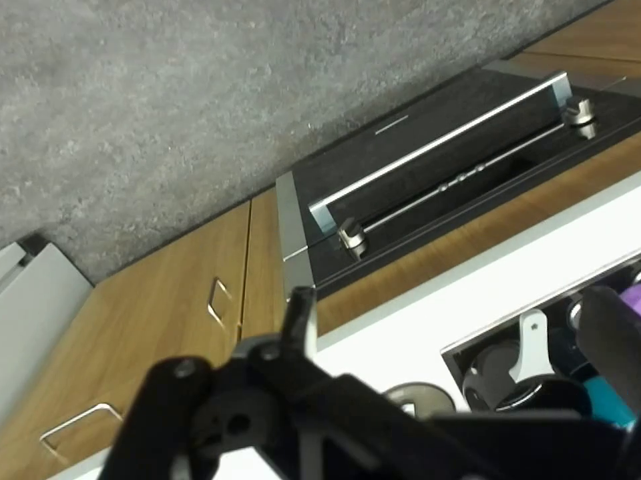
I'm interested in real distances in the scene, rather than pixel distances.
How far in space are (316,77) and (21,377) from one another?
94.2cm

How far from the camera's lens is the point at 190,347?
74.7 cm

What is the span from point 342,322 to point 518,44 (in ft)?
3.323

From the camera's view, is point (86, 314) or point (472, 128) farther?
point (86, 314)

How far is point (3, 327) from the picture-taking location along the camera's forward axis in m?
1.059

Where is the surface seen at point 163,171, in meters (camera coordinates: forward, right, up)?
(1.343, -0.420, 0.184)

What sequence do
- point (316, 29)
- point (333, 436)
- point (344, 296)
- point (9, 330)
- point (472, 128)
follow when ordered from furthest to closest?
point (316, 29), point (9, 330), point (472, 128), point (344, 296), point (333, 436)

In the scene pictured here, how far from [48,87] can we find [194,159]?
37.7cm

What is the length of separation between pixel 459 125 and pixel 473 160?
5.8cm

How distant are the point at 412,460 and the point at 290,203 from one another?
38.06 inches

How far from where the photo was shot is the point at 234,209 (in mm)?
1349

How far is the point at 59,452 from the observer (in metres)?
0.666

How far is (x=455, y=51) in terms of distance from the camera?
124.1 centimetres

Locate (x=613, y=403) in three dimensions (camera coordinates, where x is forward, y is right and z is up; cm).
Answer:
(51.2, 31.8, -17.8)

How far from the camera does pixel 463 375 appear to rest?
1.802ft

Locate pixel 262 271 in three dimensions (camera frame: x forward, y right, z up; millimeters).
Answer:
(864, -101, -54)

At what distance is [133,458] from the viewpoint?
0.281 ft

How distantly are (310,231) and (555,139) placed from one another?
40.6cm

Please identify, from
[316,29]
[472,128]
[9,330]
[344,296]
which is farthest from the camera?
[316,29]

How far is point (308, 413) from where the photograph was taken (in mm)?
92

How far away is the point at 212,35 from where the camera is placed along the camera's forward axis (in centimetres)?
122.5

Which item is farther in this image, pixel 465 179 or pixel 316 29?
pixel 316 29

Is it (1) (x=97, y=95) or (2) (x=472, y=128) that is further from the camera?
(1) (x=97, y=95)
